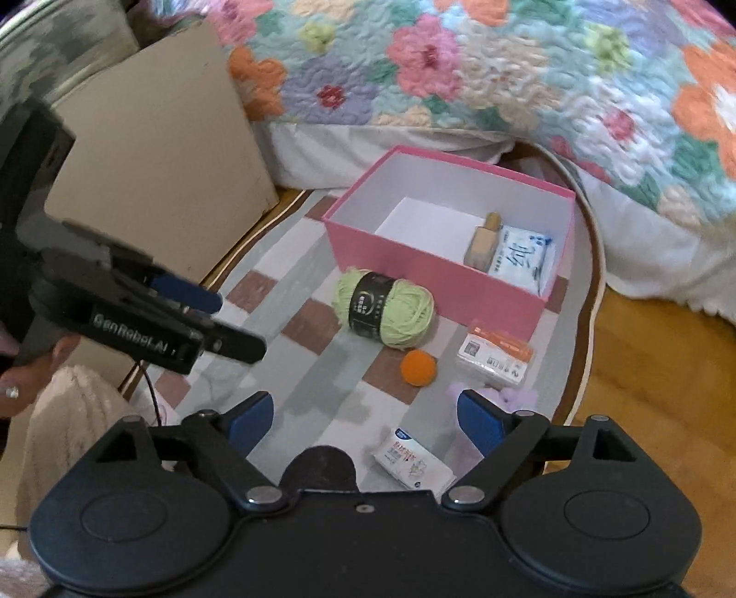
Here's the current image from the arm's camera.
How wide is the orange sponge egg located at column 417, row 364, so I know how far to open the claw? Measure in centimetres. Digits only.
4.0
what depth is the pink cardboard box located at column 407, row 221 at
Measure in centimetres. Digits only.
53.7
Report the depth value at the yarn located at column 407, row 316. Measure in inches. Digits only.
14.2
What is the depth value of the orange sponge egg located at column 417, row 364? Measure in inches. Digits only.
13.9
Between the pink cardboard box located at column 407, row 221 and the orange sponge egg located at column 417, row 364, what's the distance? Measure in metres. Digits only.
0.276
